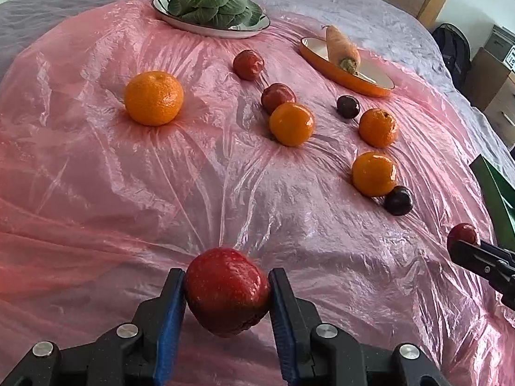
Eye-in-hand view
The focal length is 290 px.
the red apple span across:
3.0 centimeters
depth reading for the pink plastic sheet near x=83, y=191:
15.0 centimeters
